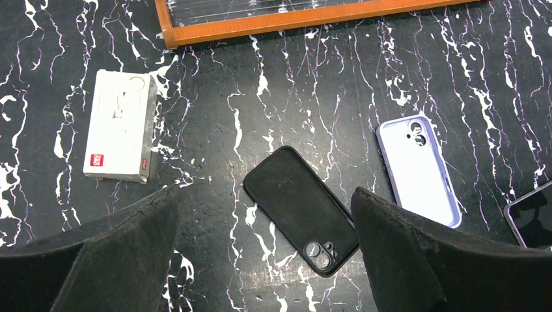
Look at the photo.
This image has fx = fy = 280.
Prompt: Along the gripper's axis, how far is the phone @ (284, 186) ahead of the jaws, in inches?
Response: The phone @ (284, 186): 4 in.

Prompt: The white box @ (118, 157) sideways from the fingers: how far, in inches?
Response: Roughly 6 in left for the white box @ (118, 157).

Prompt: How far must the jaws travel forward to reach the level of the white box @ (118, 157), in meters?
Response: 0.10 m ahead.

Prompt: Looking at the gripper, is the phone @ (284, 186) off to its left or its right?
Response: Right, no doubt.

